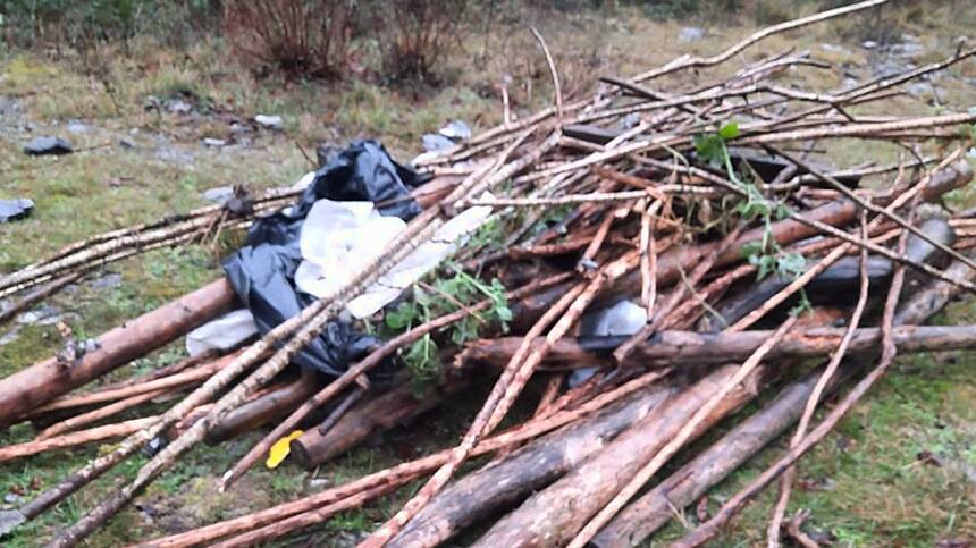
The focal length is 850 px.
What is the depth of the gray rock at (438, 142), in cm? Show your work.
Endpoints: (421, 144), (454, 142)
True size ≈ 22.0 cm
Size in the image = sqrt((454 - 421)^2 + (144 - 142)^2) = 33 px
Distance = focal length * true size / size in the image = 850 * 22.0 / 33 = 566.7 cm
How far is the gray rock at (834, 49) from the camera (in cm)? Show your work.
Endpoints: (819, 46), (853, 53)
True size ≈ 36.2 cm
Size in the image = sqrt((853 - 819)^2 + (53 - 46)^2) = 35 px
Distance = focal length * true size / size in the image = 850 * 36.2 / 35 = 879.1 cm
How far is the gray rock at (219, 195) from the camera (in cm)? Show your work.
Endpoints: (201, 195), (233, 190)
True size ≈ 17.4 cm
Size in the image = sqrt((233 - 201)^2 + (195 - 190)^2) = 32 px
Distance = focal length * true size / size in the image = 850 * 17.4 / 32 = 462.2 cm
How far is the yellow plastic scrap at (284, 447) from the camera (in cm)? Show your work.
Endpoints: (299, 429), (267, 468)
True size ≈ 14.6 cm
Size in the image = sqrt((299 - 267)^2 + (468 - 429)^2) = 50 px
Distance = focal length * true size / size in the image = 850 * 14.6 / 50 = 248.2 cm
